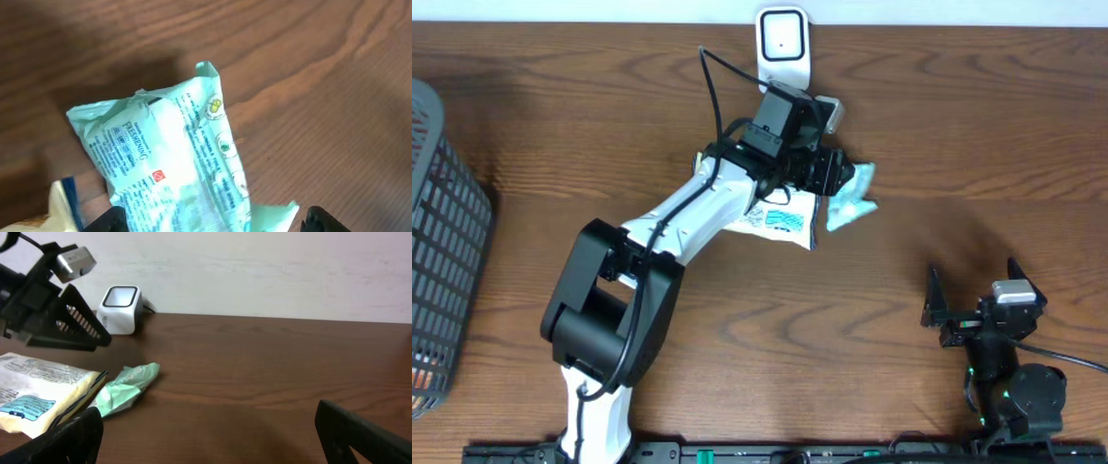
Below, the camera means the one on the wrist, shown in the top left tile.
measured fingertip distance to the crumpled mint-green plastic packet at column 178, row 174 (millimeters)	60
